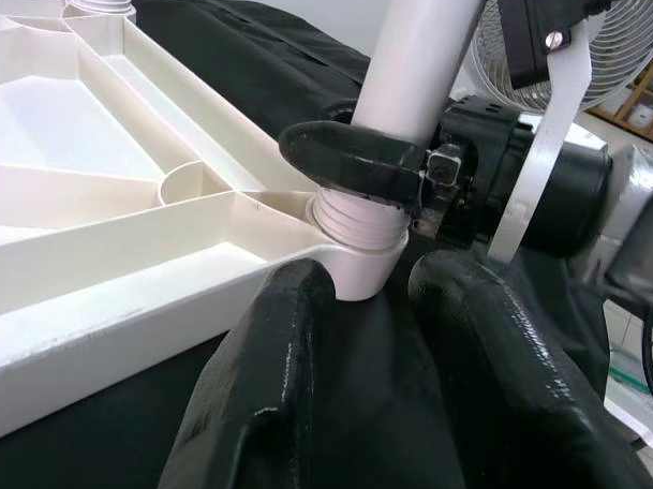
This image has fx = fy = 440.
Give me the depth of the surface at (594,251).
15.2 cm

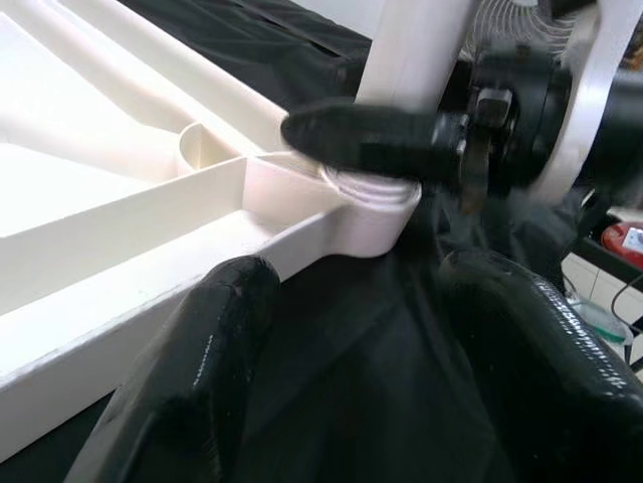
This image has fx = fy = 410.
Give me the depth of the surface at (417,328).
22.2 cm

